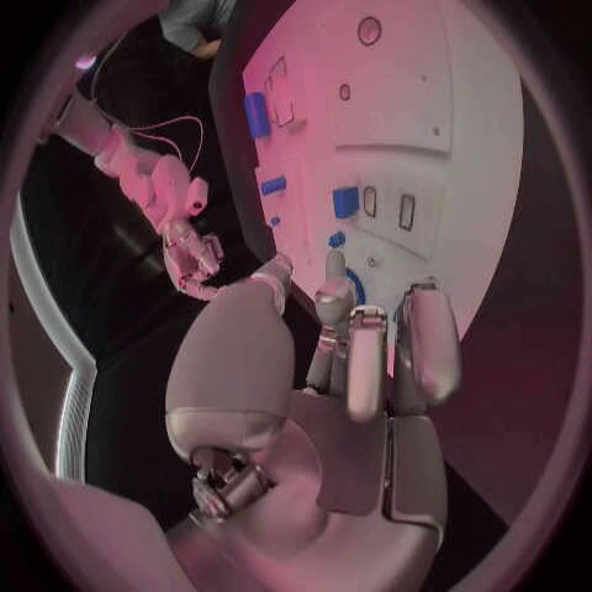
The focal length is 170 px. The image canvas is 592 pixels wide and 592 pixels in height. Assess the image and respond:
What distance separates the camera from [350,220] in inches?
6.56

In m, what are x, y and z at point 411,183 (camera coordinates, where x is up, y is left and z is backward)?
(0.069, -0.086, -0.100)

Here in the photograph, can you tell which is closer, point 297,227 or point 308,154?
point 308,154

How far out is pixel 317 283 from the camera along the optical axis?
29.4 cm

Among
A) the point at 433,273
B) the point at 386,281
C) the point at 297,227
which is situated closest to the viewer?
the point at 433,273

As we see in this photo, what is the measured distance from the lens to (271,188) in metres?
0.217

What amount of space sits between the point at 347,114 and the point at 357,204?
0.070m

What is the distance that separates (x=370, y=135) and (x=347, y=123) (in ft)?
0.086

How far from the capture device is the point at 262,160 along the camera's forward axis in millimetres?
255

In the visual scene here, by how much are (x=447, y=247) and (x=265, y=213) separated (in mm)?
318

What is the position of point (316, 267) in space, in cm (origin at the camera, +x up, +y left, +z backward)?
(3.8, -2.9, -27.4)

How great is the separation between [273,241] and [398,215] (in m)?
0.291

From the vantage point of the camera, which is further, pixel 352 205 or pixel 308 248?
pixel 308 248

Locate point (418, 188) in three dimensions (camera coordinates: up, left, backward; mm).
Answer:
(65, -90, -97)

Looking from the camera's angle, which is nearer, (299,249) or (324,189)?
(324,189)

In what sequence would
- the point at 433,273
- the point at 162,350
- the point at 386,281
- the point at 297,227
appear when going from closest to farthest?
the point at 433,273 → the point at 386,281 → the point at 297,227 → the point at 162,350

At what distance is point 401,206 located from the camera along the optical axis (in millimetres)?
114

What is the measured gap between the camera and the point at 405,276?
0.473 feet

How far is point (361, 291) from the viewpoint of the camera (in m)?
0.201

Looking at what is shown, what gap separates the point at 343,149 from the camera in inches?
5.38

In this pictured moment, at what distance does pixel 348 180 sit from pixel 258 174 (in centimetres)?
20.6

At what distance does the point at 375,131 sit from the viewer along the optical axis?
10.2cm

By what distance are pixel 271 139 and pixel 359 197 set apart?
16.8 cm
